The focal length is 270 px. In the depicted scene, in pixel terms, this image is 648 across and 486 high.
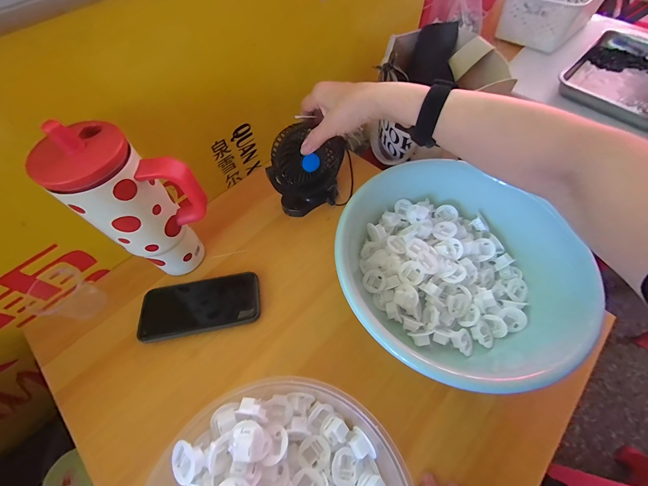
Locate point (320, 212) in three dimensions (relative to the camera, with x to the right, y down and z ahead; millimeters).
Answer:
(-6, -54, 481)

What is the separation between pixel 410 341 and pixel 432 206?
0.21 metres

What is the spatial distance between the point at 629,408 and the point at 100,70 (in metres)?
1.45

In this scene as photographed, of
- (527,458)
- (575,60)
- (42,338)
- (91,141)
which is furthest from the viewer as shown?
(575,60)

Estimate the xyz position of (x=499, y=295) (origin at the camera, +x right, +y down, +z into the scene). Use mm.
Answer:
(247, 75, 388)

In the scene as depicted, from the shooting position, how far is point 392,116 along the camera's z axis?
32.0 cm

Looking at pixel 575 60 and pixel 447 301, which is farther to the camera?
pixel 575 60

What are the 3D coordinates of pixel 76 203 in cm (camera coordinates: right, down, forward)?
(-23.6, -3.8, 26.3)

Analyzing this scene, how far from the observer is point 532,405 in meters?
0.33

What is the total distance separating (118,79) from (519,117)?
1.982 ft

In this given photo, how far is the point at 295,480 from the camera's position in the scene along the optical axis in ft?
0.88

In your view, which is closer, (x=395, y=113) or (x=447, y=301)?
(x=395, y=113)

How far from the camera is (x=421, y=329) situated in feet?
1.22

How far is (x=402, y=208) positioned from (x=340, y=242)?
15.2 centimetres

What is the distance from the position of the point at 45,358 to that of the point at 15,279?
12.1 cm

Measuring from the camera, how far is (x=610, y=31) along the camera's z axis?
0.73m

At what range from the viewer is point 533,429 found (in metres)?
0.32

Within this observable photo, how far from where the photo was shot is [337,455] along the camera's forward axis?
27.8cm

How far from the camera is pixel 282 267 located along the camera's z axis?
1.460 ft

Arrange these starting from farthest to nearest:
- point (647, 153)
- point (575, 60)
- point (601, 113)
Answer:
point (575, 60)
point (601, 113)
point (647, 153)

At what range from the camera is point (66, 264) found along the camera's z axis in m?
0.39

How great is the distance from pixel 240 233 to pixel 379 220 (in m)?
0.23

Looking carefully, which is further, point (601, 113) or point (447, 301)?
point (601, 113)
